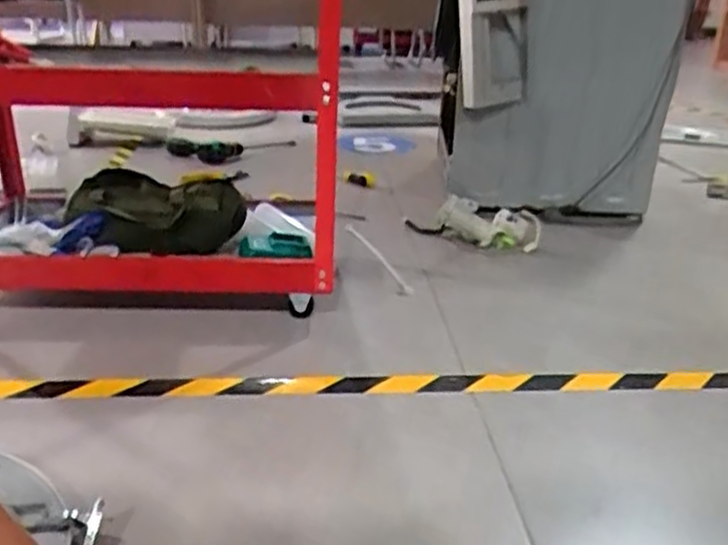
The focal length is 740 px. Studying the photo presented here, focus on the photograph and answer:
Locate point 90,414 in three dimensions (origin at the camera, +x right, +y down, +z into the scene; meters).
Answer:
(-0.358, 0.185, 0.972)

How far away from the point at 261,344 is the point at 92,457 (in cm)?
35.4

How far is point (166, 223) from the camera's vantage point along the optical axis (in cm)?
125.1

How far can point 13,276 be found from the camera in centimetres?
127.2

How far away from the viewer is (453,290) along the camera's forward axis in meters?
1.332

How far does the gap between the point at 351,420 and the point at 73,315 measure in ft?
1.906

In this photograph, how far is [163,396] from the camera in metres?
1.027

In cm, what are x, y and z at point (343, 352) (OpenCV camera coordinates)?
(-3.2, 12.6, 117.3)

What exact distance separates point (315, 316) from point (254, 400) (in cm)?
27.3

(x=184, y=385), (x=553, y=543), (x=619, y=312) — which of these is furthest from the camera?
(x=619, y=312)

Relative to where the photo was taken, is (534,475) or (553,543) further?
(534,475)

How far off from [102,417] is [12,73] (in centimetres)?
59.8

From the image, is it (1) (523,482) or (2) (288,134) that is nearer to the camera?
(1) (523,482)

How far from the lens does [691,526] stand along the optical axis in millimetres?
816

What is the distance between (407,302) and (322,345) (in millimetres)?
202

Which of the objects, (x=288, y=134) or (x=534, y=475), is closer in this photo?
(x=534, y=475)

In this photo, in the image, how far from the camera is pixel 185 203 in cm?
125.8

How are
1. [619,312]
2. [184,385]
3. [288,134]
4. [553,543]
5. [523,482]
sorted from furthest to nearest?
[288,134]
[619,312]
[184,385]
[523,482]
[553,543]

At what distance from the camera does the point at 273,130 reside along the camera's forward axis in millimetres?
2603

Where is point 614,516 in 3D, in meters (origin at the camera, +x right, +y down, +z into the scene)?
(0.280, 0.274, 0.834)

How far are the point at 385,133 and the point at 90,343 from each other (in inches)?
55.89

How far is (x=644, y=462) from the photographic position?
91.9 centimetres

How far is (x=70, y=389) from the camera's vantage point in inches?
40.87
